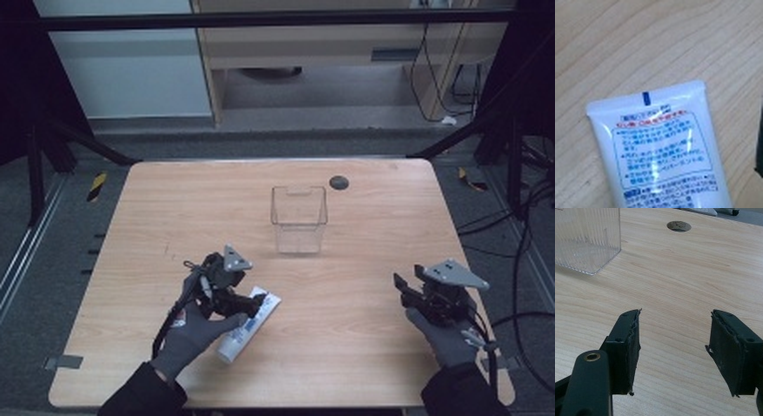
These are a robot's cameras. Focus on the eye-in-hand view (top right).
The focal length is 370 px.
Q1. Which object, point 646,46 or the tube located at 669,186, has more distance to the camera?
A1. Point 646,46

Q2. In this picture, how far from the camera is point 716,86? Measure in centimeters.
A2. Roughly 20.0 cm

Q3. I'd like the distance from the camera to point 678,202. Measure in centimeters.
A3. Roughly 15.5 cm

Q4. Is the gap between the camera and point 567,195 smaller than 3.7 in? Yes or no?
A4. No

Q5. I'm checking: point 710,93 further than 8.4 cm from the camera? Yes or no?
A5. Yes

